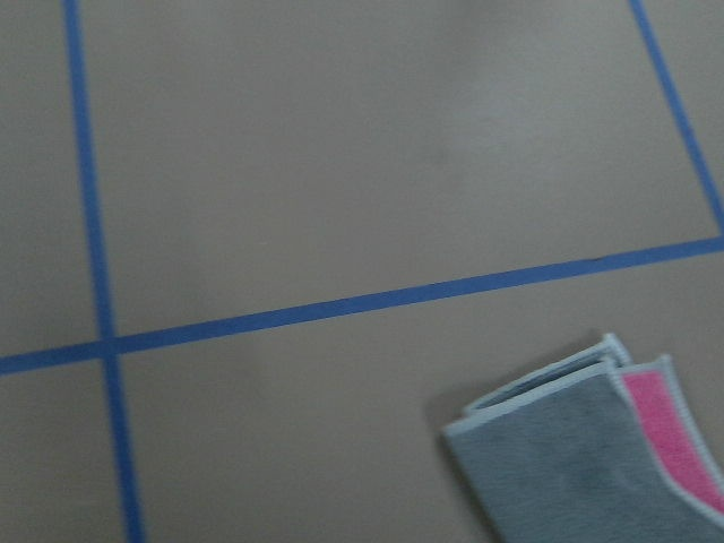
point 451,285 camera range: 0.342 meters
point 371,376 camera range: 0.329 meters
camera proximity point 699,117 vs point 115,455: Point 115,455
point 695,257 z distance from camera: 0.351 meters
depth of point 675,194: 0.360 meters
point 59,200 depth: 0.344 meters
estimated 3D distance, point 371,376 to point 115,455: 0.161 meters
